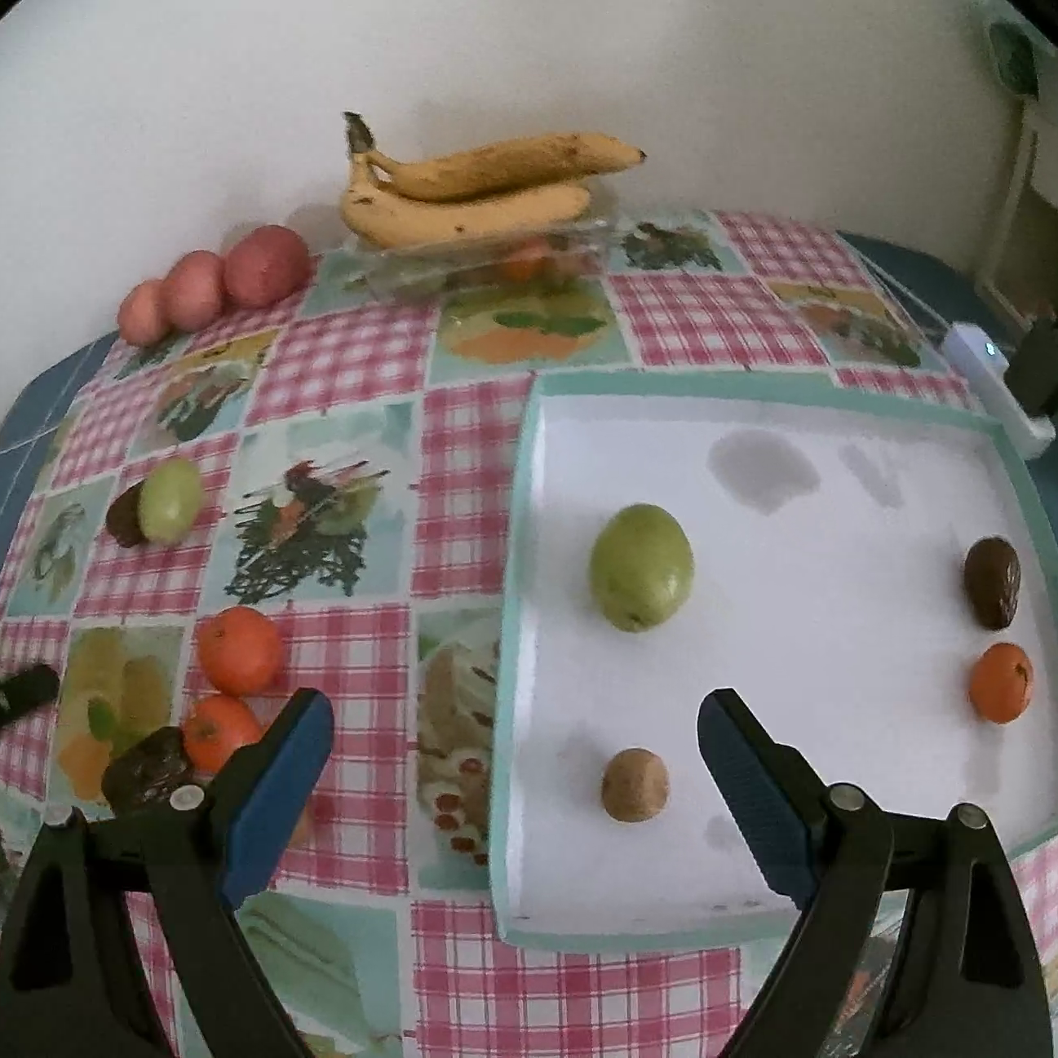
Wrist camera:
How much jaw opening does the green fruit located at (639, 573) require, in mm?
Close to 40 mm.
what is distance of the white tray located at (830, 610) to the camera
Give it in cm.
Approximately 18.7 cm.
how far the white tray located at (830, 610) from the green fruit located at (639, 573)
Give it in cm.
Around 9.9 cm, point to point.
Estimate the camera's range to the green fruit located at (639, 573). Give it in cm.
17.1 cm or so.
